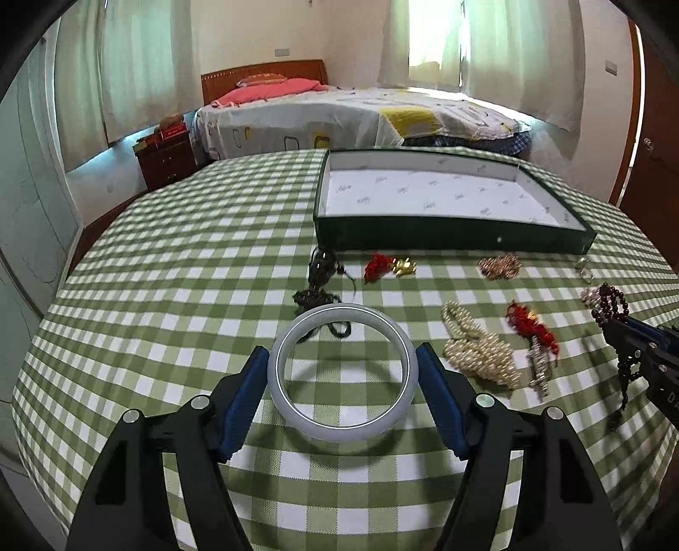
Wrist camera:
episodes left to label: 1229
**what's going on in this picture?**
A black gripper holds a pale round ring over a checkered table with scattered beaded jewelry and an open box, with furniture and curtained windows behind.

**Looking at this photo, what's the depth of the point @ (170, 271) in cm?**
21.6 cm

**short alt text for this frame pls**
Robot gripper holding a ring above a checked tablecloth

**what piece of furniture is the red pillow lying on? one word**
Bed

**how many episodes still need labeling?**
1229 episodes

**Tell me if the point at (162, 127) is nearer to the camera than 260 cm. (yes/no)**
yes

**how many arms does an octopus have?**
Eight arms

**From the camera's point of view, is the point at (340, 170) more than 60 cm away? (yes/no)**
no

